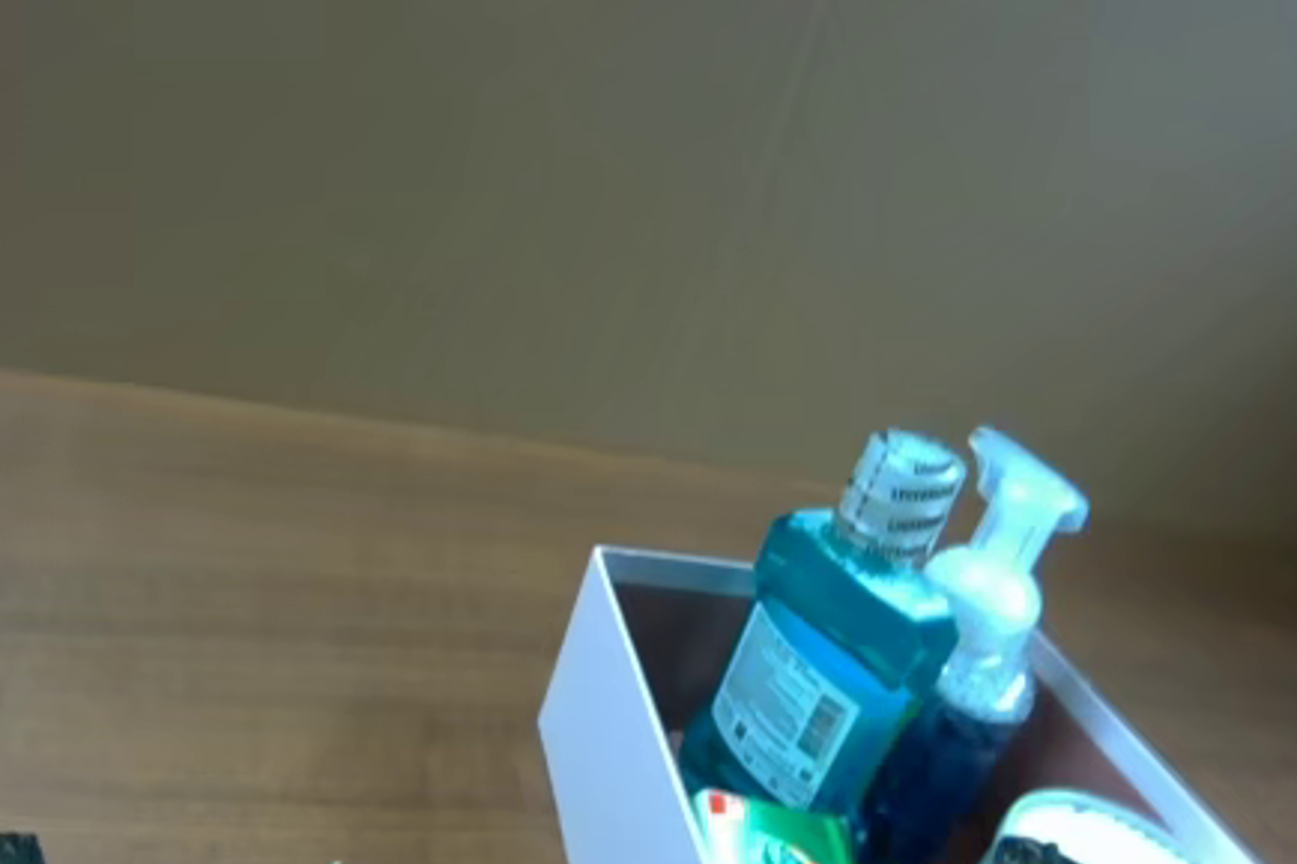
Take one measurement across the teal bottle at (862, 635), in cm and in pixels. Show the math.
Physical size ~ 6.8 cm
Endpoints: (756, 591), (938, 667)
Size in pixels = sqrt((938 - 756)**2 + (667 - 591)**2) = 197 px
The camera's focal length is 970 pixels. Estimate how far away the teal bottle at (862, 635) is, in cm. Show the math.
Distance from the camera = focal length * physical size / size in pixels = 970 * 6.8 / 197 = 33.5 cm
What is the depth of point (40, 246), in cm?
54.9
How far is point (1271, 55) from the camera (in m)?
0.591
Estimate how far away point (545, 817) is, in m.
0.379
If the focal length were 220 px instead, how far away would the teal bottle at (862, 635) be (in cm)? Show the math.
Distance from the camera = focal length * physical size / size in pixels = 220 * 6.8 / 197 = 7.6 cm
